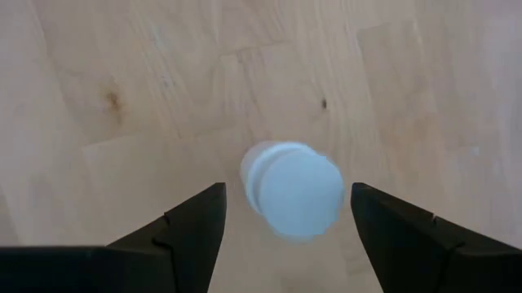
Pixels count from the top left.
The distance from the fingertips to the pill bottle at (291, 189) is 1.0 centimeters.
